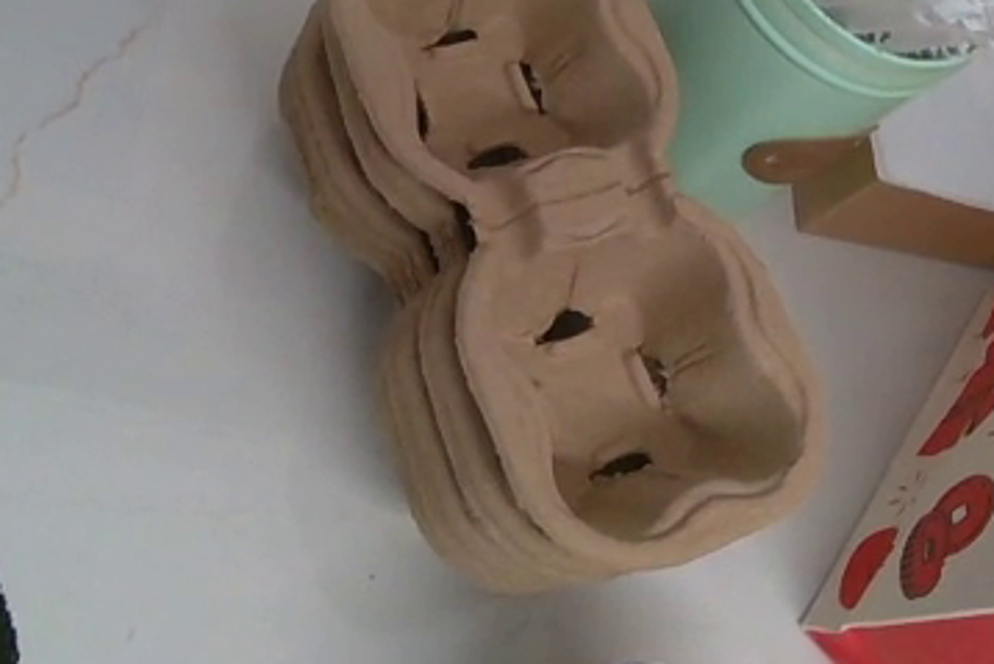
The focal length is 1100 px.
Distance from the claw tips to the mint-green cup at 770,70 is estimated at 30 centimeters.
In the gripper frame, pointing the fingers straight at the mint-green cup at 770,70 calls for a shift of 8 centimeters to the right and 5 centimeters down.
